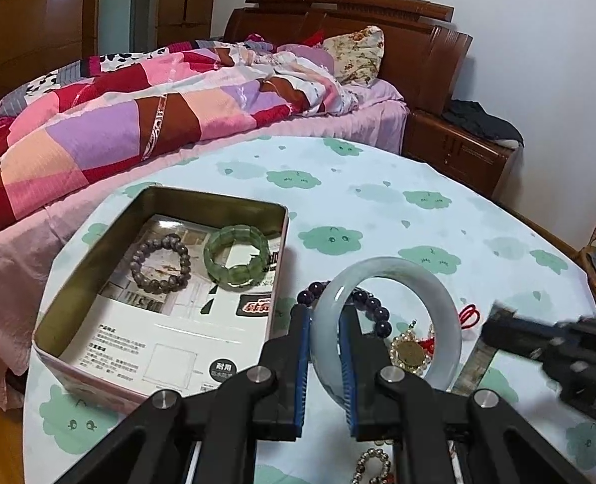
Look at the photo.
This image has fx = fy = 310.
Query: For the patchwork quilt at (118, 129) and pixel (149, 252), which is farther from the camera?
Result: The patchwork quilt at (118, 129)
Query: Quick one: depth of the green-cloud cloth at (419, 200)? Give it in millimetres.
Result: Approximately 390 mm
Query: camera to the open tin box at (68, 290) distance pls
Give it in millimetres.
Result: Approximately 174 mm
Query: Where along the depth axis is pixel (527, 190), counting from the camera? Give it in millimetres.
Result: Approximately 1349 mm
